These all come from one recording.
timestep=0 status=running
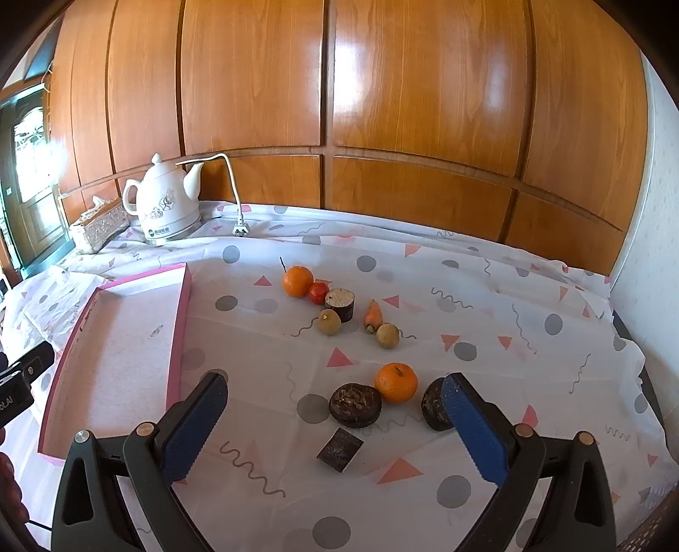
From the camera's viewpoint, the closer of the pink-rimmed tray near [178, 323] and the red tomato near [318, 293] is the pink-rimmed tray.
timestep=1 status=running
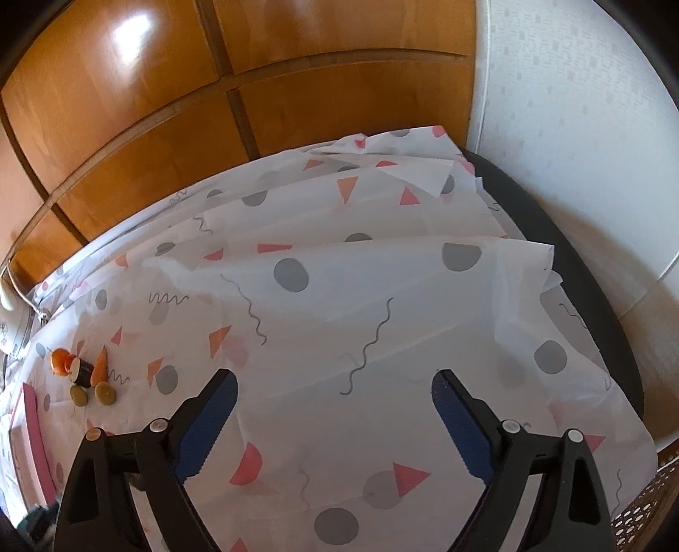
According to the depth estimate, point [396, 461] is 6.1 inches from the camera.
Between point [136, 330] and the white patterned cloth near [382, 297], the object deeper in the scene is point [136, 330].
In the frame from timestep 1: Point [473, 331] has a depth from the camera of 7.5 inches.
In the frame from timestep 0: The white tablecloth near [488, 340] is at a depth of 11.6 inches.
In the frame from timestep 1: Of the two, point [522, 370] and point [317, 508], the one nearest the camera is point [317, 508].
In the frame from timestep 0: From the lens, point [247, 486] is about 6.2 inches away.
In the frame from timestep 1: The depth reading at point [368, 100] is 12.2 inches.
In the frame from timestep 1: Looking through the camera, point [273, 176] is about 13.4 inches away.
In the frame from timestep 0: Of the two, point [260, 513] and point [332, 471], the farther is point [332, 471].
